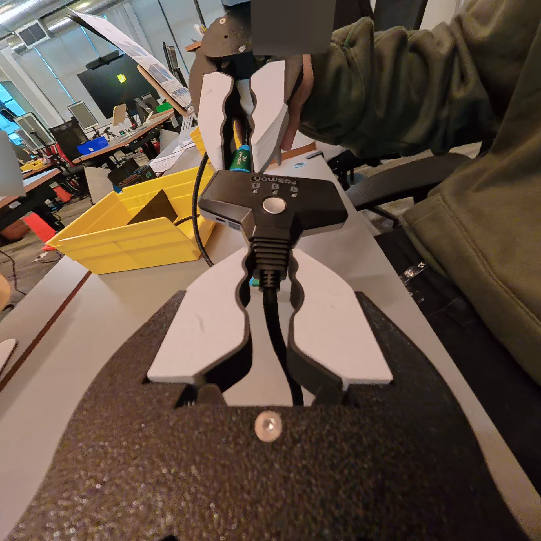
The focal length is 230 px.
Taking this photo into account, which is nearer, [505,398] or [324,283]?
[324,283]

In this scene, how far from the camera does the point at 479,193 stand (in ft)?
0.787

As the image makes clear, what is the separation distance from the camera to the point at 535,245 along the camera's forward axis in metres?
0.181

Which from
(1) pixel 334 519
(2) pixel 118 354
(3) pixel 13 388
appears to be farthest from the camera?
(3) pixel 13 388

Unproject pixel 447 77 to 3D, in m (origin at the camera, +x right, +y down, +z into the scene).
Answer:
(0.217, -0.237, 0.279)

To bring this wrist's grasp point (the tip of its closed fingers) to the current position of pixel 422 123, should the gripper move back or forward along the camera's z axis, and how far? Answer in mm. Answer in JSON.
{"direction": "forward", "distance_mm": 162}

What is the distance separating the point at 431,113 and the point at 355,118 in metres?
0.110

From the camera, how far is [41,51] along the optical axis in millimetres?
4884

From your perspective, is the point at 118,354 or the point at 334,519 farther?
the point at 118,354

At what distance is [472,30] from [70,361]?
66.9cm

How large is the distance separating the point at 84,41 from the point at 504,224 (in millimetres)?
7994

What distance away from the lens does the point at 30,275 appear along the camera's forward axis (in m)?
2.436

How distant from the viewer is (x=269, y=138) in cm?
16.6

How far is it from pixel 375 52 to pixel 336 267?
0.819ft

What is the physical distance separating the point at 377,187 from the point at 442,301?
0.272 meters

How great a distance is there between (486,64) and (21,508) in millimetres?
674

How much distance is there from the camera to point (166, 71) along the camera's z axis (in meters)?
1.087

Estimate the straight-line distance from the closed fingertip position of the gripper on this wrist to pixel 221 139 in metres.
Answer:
0.099

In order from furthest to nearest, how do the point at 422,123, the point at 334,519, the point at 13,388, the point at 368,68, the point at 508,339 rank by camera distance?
the point at 13,388 → the point at 422,123 → the point at 368,68 → the point at 508,339 → the point at 334,519

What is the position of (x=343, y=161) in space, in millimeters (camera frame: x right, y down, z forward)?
(345, -517, 1080)

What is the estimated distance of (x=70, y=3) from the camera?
4.288m

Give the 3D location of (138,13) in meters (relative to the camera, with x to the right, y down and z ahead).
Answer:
(-2.842, -5.529, 4.875)

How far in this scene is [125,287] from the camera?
1.431ft

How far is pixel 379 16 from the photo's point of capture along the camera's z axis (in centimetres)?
102.5

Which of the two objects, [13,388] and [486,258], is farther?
[13,388]

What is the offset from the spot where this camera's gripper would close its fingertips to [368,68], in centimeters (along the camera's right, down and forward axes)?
(10.8, -21.0, 10.6)

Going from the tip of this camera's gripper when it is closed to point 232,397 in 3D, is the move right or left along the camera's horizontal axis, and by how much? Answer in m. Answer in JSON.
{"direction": "left", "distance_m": 0.039}
